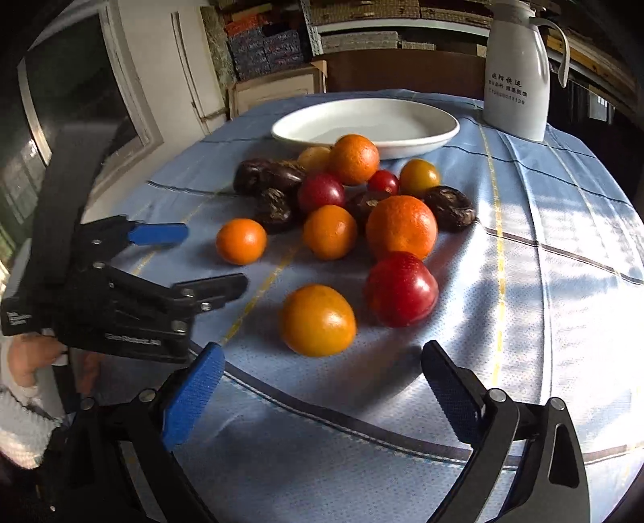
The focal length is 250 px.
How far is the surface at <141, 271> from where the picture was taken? 0.214m, roughly.
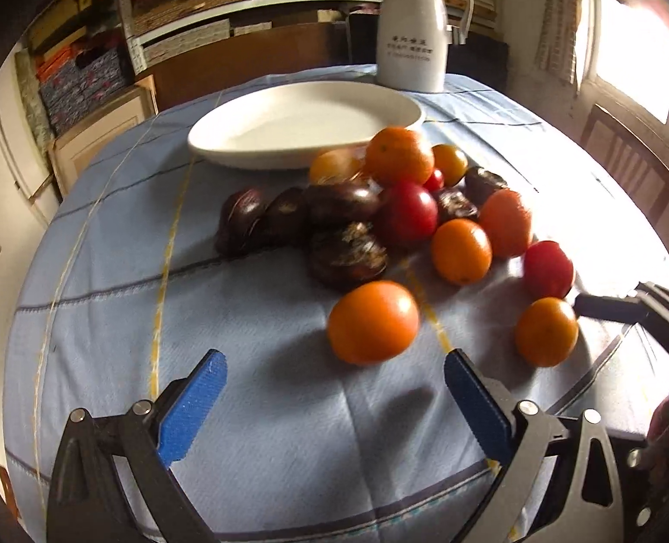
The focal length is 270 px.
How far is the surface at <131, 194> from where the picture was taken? 0.238m, roughly.
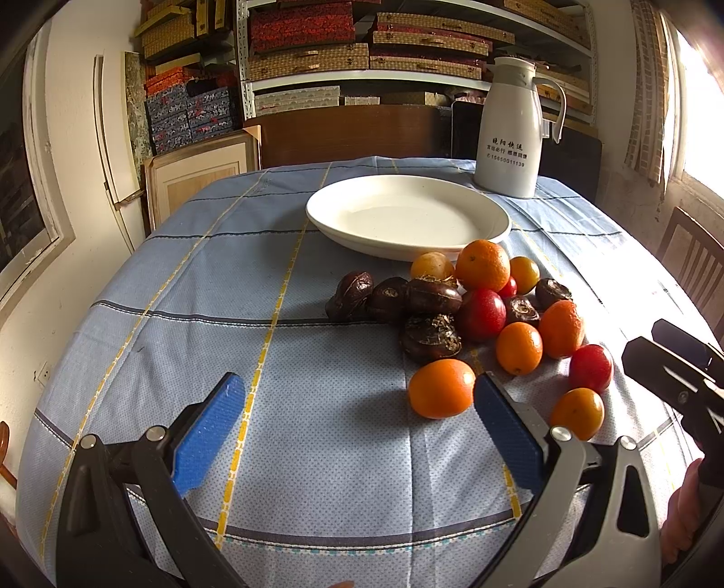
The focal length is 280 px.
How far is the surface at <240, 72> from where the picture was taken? 0.855m, roughly.
